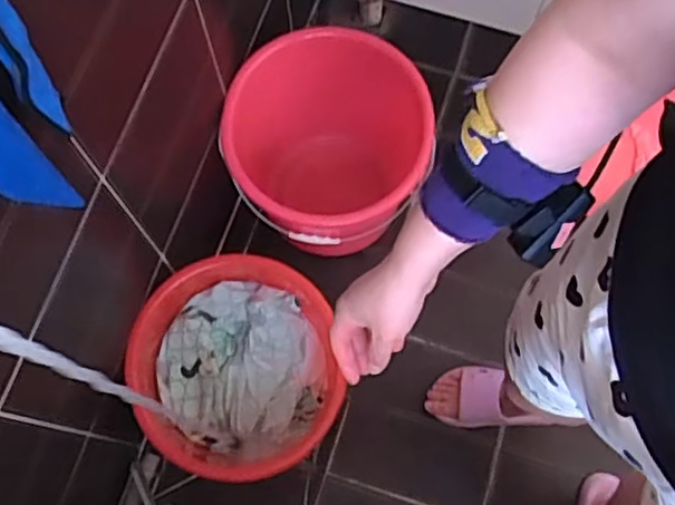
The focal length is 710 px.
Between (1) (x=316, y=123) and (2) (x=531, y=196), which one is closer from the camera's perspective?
(2) (x=531, y=196)

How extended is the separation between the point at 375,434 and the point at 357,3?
35.68 inches

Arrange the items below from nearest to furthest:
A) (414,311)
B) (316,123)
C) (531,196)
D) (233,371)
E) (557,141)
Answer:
(557,141), (531,196), (414,311), (233,371), (316,123)

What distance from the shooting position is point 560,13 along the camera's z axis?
42.6cm

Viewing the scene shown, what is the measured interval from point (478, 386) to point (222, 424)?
0.490 m

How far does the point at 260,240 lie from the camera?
1.410 meters

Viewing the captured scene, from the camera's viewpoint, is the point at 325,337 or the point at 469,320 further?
the point at 469,320

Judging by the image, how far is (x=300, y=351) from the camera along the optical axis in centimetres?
122.3

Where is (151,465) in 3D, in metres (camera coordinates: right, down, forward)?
(-0.352, 0.403, 1.337)

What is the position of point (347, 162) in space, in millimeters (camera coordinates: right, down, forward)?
(20, -173, 1386)

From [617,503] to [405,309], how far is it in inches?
28.28

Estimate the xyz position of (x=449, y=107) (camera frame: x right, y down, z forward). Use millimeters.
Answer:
(234, -304, 1513)

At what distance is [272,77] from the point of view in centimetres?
124.2

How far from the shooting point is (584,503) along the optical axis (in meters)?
1.287

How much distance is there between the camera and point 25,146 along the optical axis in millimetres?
628

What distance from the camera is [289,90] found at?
1.270 meters

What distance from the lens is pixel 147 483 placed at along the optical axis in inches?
51.95

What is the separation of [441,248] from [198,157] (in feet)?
2.518

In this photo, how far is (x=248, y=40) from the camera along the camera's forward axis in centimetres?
128.9

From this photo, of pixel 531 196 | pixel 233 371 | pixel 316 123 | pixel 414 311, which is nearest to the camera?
pixel 531 196

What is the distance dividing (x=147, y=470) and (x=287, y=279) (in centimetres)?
47.8

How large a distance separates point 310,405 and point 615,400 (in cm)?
75.4

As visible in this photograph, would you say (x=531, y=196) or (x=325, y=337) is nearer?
(x=531, y=196)
